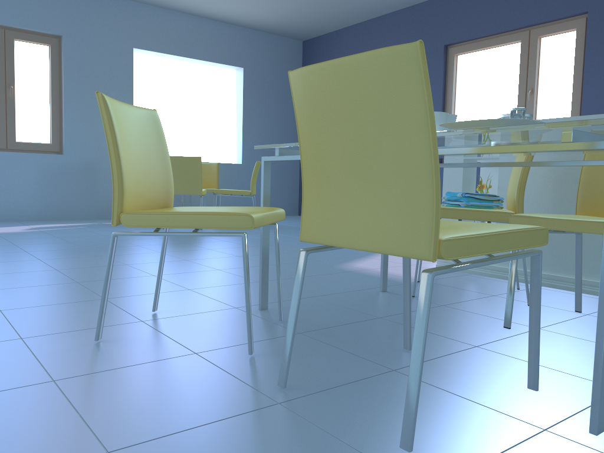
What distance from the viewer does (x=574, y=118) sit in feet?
7.82

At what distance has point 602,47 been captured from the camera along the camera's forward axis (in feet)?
14.2

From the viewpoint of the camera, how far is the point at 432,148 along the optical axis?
0.89 m

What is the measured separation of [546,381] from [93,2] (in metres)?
6.01

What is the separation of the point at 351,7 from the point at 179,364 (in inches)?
220

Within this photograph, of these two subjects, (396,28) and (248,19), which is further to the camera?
(248,19)

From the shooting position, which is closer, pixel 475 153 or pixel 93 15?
pixel 475 153

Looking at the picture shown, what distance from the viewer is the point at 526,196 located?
258cm

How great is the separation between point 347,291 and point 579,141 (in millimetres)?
1402

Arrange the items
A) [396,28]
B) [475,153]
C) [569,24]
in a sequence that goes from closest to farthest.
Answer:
[475,153] < [569,24] < [396,28]

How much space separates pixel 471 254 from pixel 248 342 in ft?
2.18

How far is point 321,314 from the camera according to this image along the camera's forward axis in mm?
1867

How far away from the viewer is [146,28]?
6.10 meters

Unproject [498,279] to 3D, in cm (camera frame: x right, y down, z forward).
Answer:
(101, 27, 268)

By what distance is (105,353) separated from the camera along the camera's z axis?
138 cm

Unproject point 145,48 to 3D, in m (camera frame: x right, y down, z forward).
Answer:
(-1.83, -2.08, 6.12)

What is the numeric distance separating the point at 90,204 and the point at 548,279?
4.93 metres

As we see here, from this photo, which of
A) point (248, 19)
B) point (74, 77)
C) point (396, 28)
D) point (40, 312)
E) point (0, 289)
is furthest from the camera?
point (248, 19)

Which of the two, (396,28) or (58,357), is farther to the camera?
(396,28)

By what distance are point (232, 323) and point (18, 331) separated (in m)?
0.64

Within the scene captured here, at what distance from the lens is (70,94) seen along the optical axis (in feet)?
18.6

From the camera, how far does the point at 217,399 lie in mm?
1112

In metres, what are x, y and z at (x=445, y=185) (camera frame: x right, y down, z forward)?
(0.81, -0.23, 2.96)
